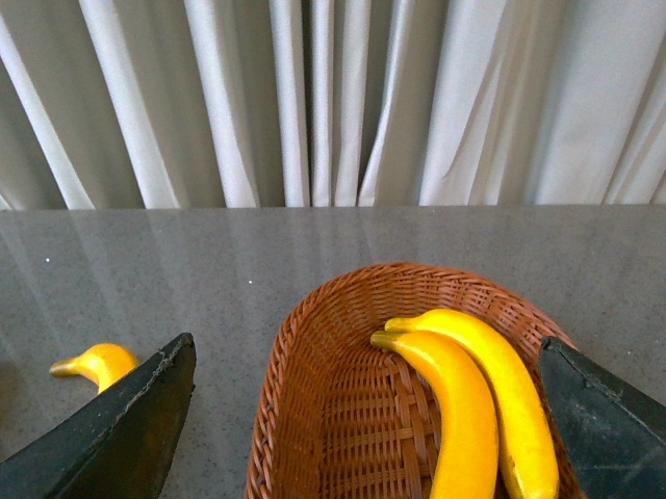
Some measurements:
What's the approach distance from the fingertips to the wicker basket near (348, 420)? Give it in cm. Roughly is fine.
14 centimeters
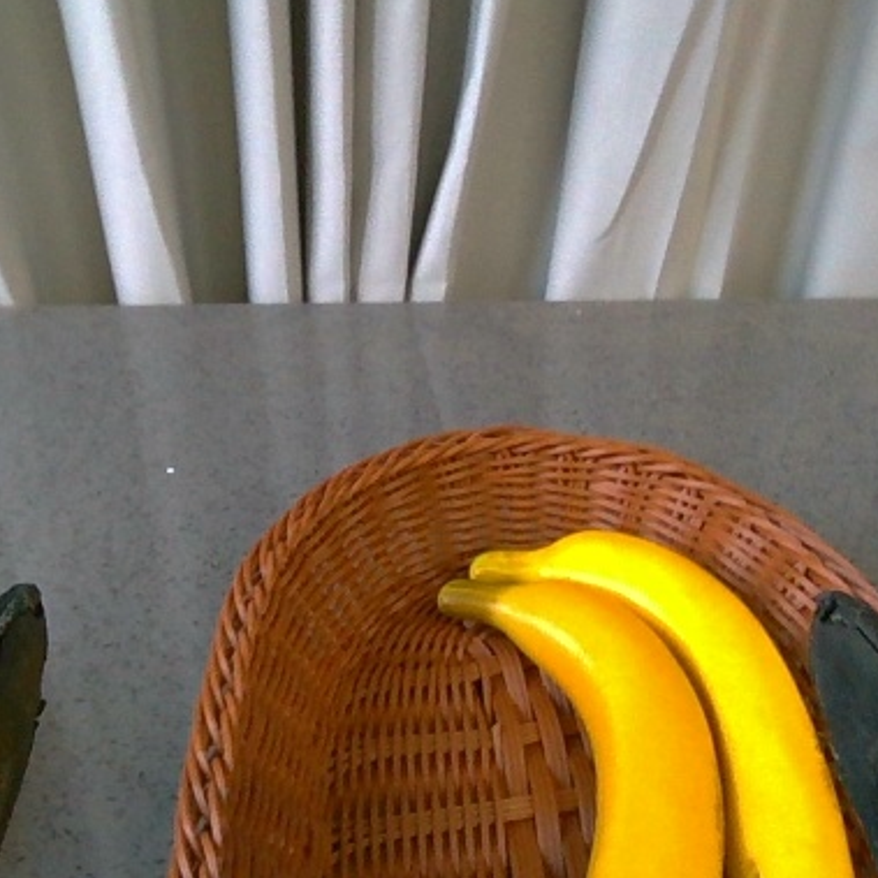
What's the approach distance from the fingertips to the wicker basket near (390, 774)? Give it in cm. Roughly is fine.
15 centimeters
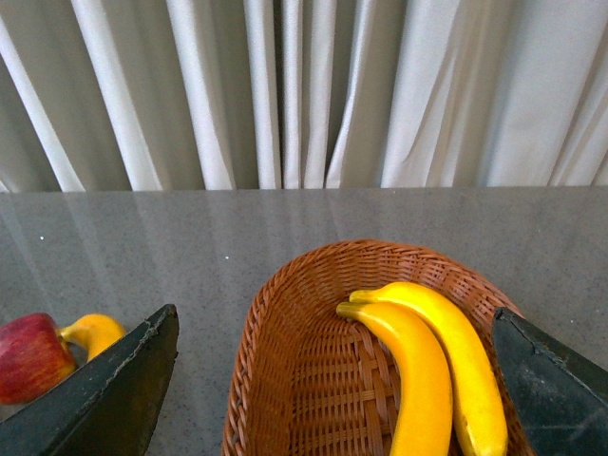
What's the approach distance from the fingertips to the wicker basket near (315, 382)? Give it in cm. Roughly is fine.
15 centimeters
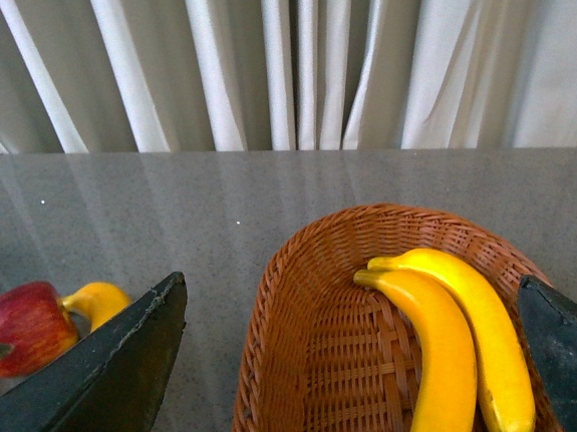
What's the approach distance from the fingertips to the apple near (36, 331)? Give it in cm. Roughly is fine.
14 centimeters
